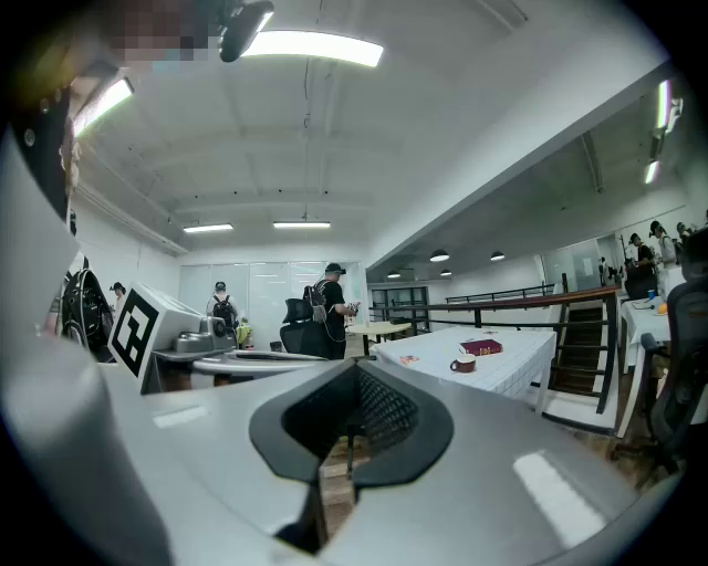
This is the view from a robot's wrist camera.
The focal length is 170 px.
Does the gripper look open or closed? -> It looks open, with a gap between its two jaws.
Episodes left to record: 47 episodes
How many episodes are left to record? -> 47 episodes
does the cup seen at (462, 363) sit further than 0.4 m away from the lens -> yep
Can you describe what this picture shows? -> A wide fisheye view of a large white room with several people wearing caps, a table with a light checked cloth holding a dark red box-like item and a brown mug, a railing by some stairs, and the grey and black gripper in the foreground.
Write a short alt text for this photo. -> Fisheye gripper view of a bright room with people and a cloth-covered table.
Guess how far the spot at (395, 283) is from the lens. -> 6.84 m
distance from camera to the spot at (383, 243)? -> 3.68 m
